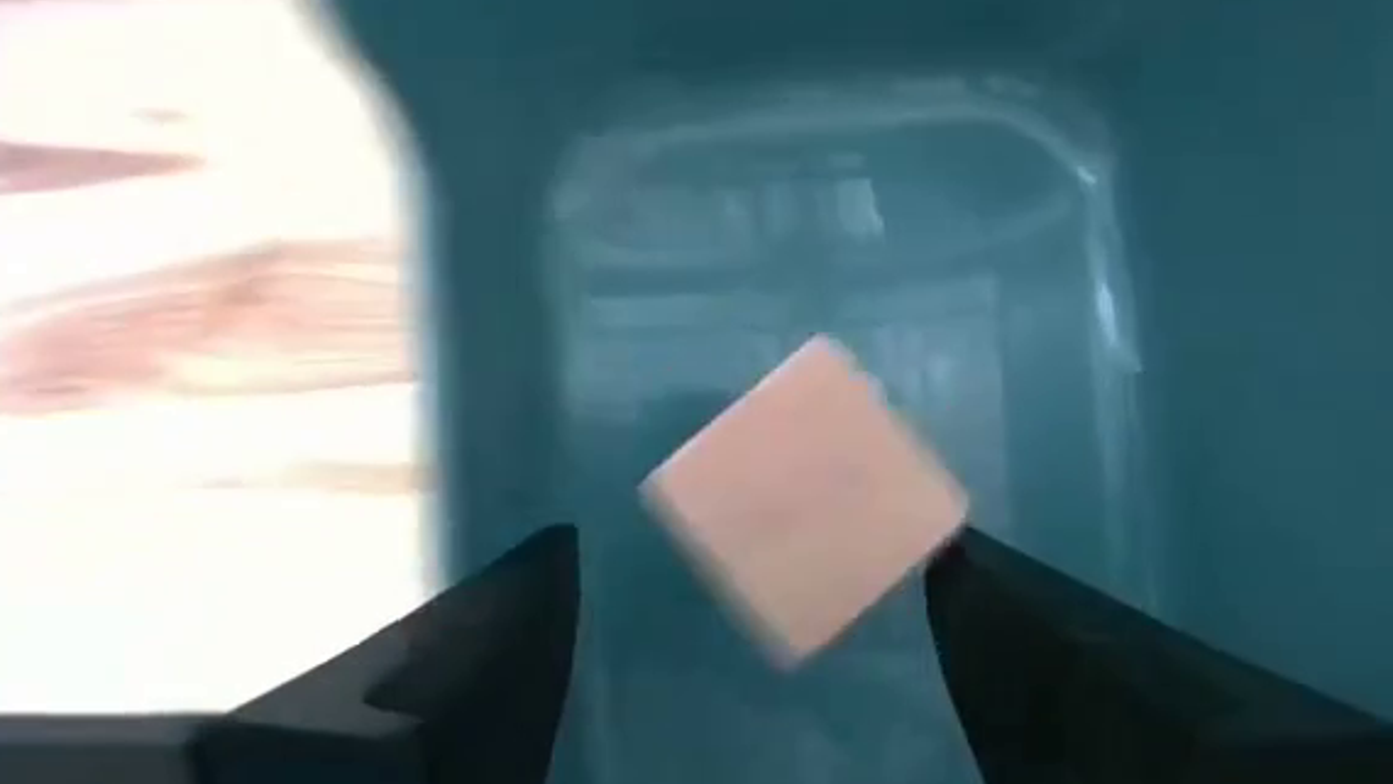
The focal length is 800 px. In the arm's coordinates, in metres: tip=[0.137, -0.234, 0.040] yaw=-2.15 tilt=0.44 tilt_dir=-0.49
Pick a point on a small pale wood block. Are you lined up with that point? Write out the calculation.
Small pale wood block: at (805, 497)
Going straight down, the gripper lands at: (757, 560)
Error right in the picture ≈ 0.005 m
Error up in the picture ≈ 0.009 m
Picture right, in the arm's axes = (cos(yaw), sin(yaw)) = (cos(-2.15), sin(-2.15)) = (-0.547, -0.837)
Picture up, in the arm's axes = (-sin(yaw), cos(yaw)) = (0.837, -0.547)
Move = error right * picture right + error up * picture up = 0.005 * (-0.547, -0.837) + 0.009 * (0.837, -0.547) = (0.005, -0.009) m
Target = tip + move = (0.137, -0.234) + (0.005, -0.009) = (0.142, -0.243) m
Distance to move = sqrt(0.005^2 + (-0.009)^2) = 0.010 m
Lined up (within 0.02 m)? 0.010 < 0.02, so yes
